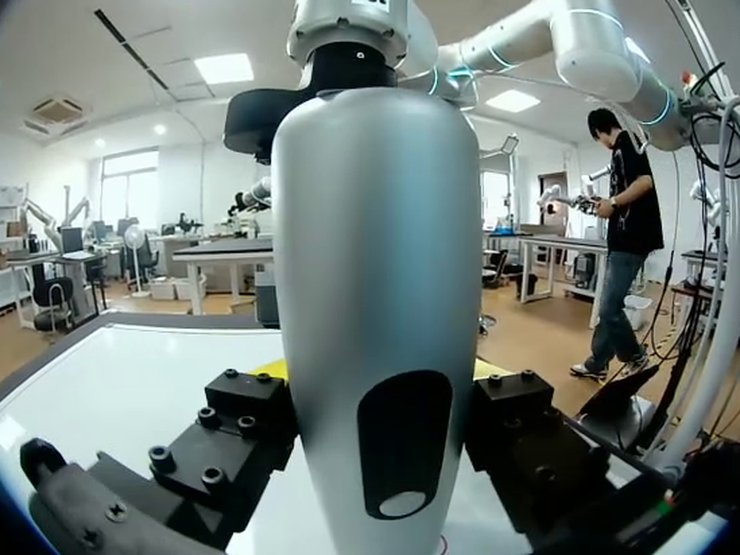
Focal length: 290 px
Checking: how far is the probe at (x=378, y=317) from my camera right now?
[A] 103 mm
[B] 62 mm
[C] 37 mm
Answer: [B] 62 mm
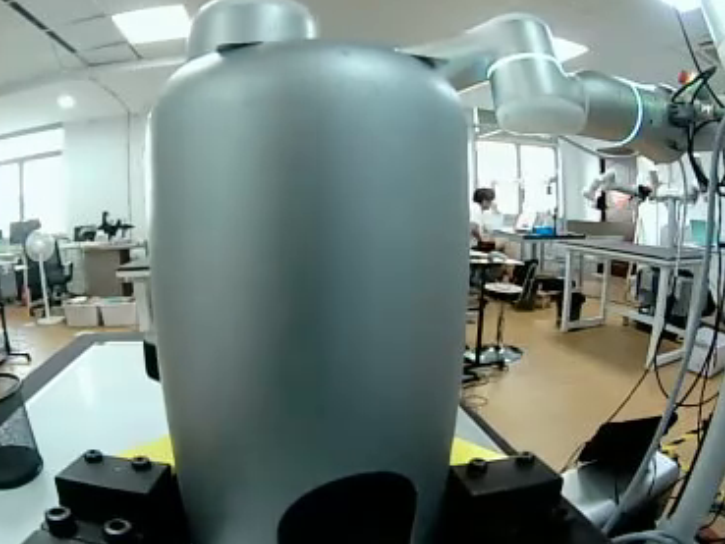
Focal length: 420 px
Checking: how far is the probe at (x=307, y=391) from my camera right now?
[A] 27 mm
[B] 13 mm
[C] 59 mm
[D] 6 mm
Answer: [C] 59 mm
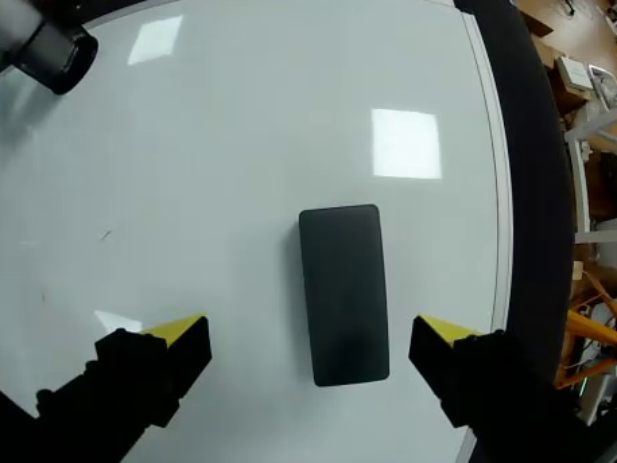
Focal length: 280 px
Checking: how far is the eraser at (x=344, y=291) from my camera right now?
[A] 392 mm
[B] 246 mm
[C] 154 mm
Answer: [C] 154 mm
